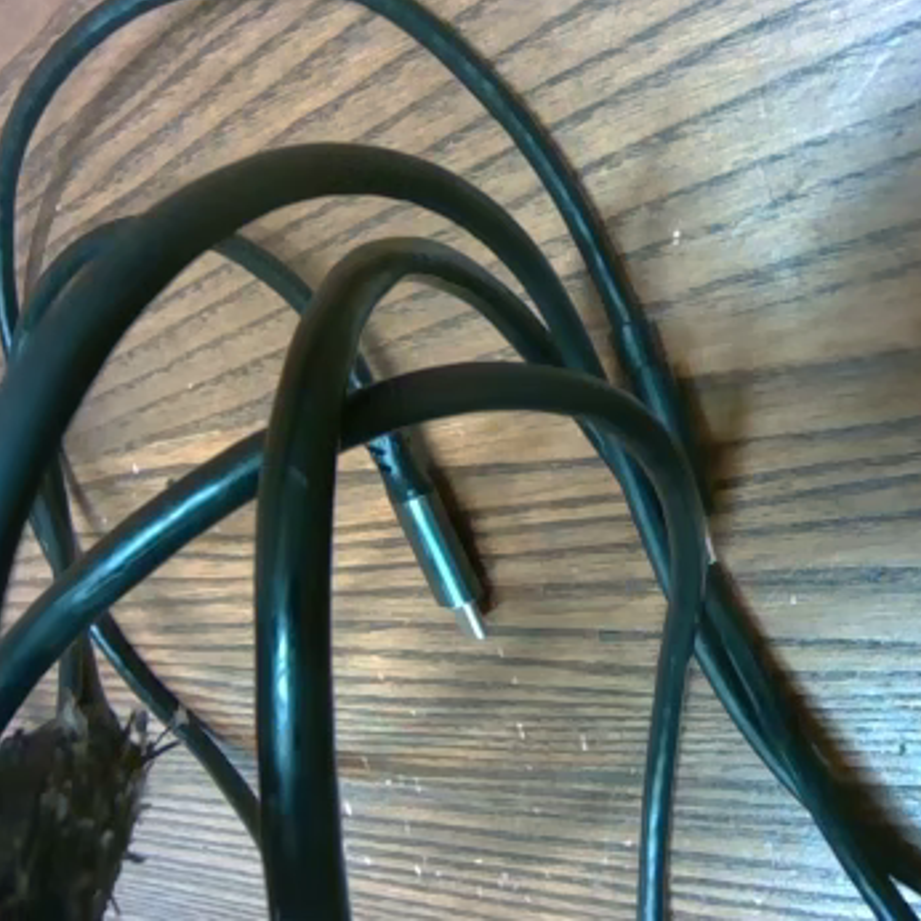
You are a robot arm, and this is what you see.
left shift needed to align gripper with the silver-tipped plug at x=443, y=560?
yes
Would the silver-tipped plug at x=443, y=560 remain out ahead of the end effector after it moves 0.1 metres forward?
no
